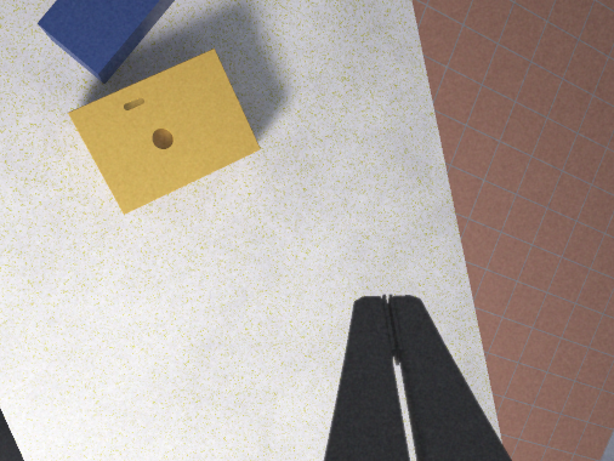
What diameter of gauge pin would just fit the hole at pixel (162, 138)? Approximately 14 millimetres.
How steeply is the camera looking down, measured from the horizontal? Approximately 73°.
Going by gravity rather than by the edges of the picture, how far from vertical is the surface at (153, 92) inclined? Approximately 90°.
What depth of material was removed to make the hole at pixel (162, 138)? Approximately 9 millimetres.
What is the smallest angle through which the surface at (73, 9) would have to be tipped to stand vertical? Approximately 90°.
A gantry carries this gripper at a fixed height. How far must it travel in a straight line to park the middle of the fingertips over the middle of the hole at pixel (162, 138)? Approximately 63 millimetres.
